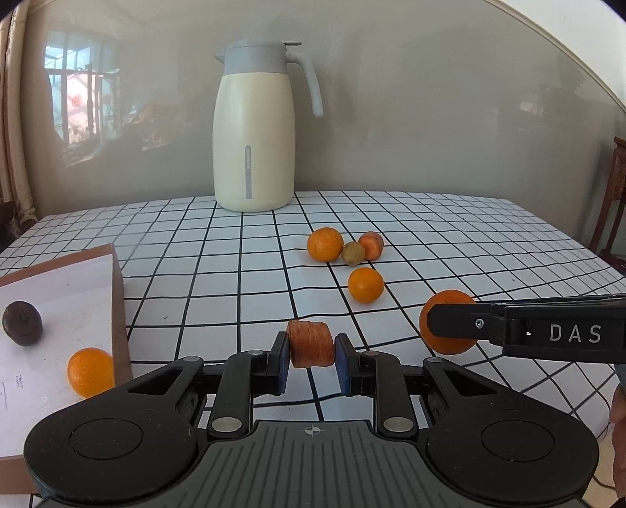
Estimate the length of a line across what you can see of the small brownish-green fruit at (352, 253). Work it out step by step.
Actual size ~ 2.6 cm
Edge pixels: (343, 261), (362, 246)
Apparent size = sqrt((362 - 343)**2 + (261 - 246)**2) = 24 px
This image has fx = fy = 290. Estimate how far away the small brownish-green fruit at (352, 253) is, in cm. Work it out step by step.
Distance from the camera = focal length * actual size / apparent size = 290 * 2.6 / 24 = 31.4 cm
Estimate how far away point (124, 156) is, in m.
0.455
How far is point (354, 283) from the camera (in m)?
0.246
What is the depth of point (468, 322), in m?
0.129
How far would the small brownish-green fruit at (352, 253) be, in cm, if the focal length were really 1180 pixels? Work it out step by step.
Distance from the camera = focal length * actual size / apparent size = 1180 * 2.6 / 24 = 127.8 cm
